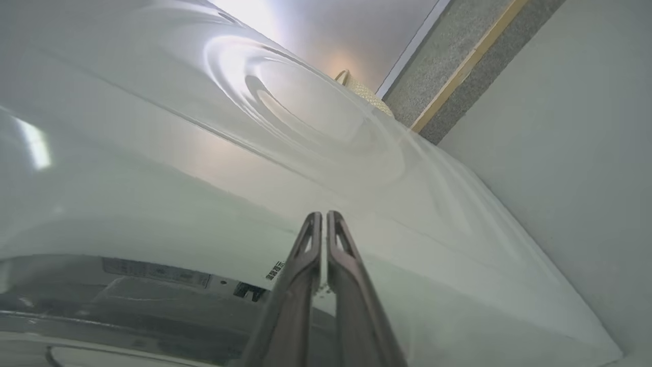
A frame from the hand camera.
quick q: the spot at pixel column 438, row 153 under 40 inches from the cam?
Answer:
Yes.
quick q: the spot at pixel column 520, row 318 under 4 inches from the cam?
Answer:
No.
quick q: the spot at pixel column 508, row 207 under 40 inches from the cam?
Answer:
Yes.
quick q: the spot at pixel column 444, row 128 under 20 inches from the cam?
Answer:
No.
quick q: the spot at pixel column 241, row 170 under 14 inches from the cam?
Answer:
Yes.
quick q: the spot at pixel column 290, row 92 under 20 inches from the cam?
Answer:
Yes.
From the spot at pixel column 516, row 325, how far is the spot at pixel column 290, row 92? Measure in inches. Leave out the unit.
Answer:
13.0
